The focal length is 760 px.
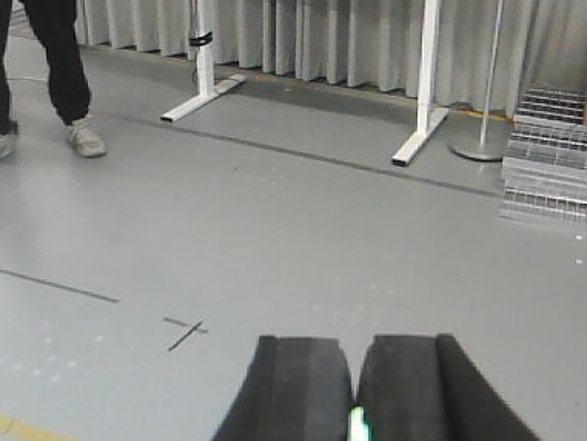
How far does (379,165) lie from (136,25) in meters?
1.810

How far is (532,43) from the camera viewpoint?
3.199 m

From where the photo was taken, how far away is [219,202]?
8.478 ft

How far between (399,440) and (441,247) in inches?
89.50

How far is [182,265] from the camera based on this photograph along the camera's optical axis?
2.219 meters

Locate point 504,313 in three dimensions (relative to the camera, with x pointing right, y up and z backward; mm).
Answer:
(566, -251, -2016)

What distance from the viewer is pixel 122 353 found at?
1869mm

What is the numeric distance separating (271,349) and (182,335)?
1859 millimetres

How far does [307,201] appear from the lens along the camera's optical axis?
260.1 cm

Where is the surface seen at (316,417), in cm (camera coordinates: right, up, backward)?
(0.3, -2.5, -9.9)

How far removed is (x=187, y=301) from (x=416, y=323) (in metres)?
0.610

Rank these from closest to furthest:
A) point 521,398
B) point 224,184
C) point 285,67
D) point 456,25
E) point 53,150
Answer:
point 521,398 < point 224,184 < point 53,150 < point 456,25 < point 285,67

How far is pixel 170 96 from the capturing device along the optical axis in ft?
11.600

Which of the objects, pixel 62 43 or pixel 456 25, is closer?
pixel 62 43

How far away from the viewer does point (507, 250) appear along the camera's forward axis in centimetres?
230.9

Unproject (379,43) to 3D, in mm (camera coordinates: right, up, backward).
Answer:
(398, 818, -3471)

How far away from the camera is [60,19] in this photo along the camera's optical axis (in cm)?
269.1

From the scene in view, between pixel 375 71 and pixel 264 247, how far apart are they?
1.532 meters

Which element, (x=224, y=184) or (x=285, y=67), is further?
(x=285, y=67)

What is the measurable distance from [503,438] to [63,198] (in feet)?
8.633

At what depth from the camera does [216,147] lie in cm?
301.5

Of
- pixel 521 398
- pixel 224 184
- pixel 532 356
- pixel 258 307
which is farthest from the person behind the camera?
pixel 224 184

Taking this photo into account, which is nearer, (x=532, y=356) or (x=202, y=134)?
(x=532, y=356)
